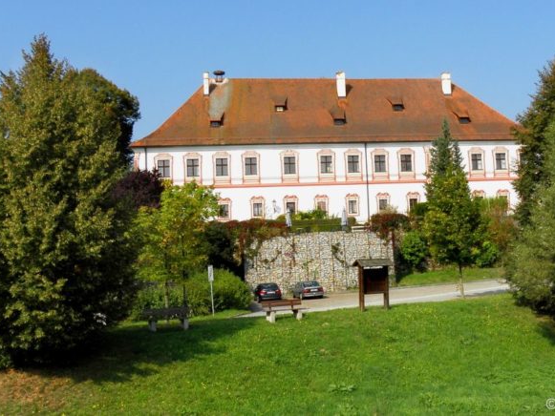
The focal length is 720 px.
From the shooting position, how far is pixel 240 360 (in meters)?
19.9

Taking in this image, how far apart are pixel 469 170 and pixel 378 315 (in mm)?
29275

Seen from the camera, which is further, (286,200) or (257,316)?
(286,200)

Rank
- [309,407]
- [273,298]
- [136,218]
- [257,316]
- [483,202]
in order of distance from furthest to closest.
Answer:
[483,202] > [273,298] > [257,316] > [136,218] > [309,407]

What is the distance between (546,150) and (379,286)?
8131 millimetres

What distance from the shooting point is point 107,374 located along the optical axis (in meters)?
18.7

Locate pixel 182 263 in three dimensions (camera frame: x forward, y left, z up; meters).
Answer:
(26.22, 3.32, -1.99)

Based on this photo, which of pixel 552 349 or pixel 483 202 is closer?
pixel 552 349

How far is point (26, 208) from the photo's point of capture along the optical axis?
1768cm

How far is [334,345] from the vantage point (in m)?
21.4

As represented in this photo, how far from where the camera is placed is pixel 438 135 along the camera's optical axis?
50451 millimetres

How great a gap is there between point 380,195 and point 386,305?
84.8 ft

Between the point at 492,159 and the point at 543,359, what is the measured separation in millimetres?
31683

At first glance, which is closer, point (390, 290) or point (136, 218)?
point (136, 218)

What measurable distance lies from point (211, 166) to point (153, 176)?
28.2 feet

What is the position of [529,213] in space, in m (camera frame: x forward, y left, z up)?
(28.11, -10.12, -0.21)

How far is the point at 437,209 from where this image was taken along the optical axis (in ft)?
100

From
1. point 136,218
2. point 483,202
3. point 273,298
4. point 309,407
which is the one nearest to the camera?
point 309,407

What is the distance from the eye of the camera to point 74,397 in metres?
17.5

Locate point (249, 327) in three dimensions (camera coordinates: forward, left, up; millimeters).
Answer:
(22892, 850, -3762)

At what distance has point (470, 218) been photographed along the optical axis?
100ft

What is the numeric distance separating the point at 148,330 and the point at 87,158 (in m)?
6.24

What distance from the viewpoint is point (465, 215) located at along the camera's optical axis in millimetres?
30303
